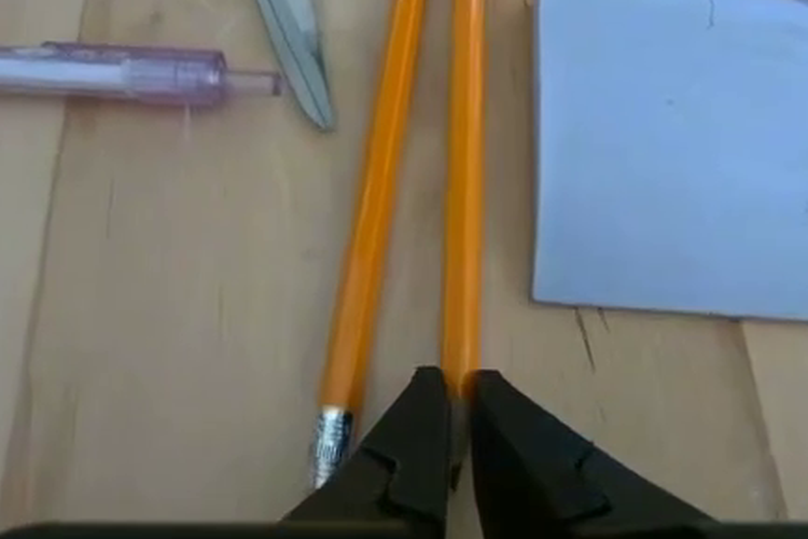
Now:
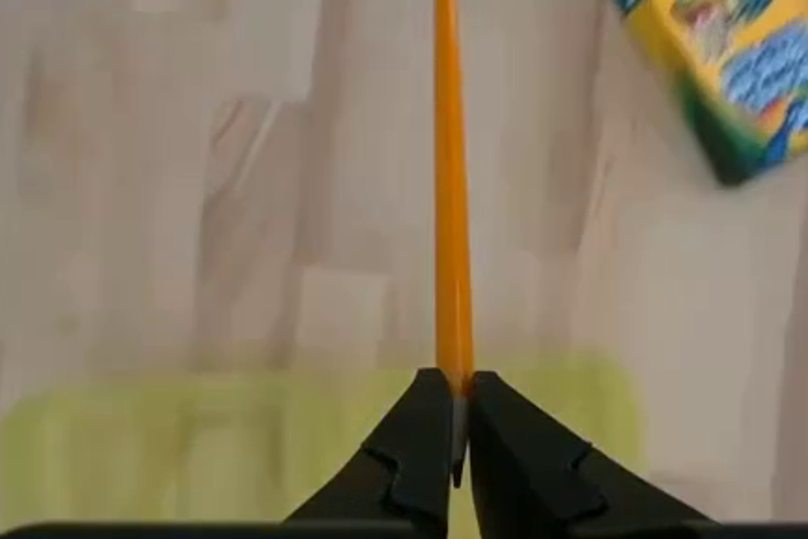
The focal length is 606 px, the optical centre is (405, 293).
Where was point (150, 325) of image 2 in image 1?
out of view
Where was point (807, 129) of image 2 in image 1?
out of view
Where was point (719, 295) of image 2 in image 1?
out of view
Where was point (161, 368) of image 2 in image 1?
out of view
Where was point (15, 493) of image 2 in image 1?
out of view
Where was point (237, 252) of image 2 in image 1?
out of view
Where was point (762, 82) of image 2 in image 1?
out of view
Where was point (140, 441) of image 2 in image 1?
out of view
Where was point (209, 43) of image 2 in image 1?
out of view
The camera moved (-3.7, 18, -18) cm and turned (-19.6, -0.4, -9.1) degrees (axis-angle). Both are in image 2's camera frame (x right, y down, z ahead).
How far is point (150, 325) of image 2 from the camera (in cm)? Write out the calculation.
Match in image 1: out of view, so can't triangulate
Depth ≈ 29.6 cm
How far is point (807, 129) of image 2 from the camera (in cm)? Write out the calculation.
Match in image 1: out of view, so can't triangulate
Depth ≈ 27.4 cm
